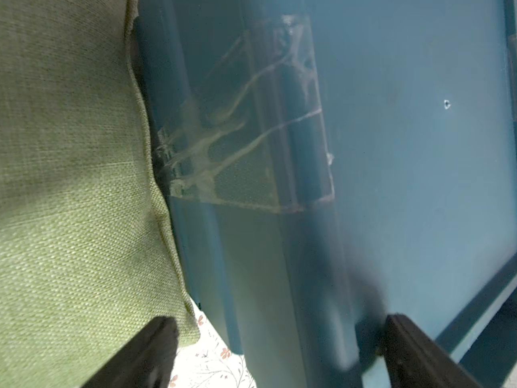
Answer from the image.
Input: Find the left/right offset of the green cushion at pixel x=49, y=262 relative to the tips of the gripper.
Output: left by 11.2 cm
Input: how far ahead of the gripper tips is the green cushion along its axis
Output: 3.5 cm
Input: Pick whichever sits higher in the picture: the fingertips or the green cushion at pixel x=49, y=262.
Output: the green cushion at pixel x=49, y=262
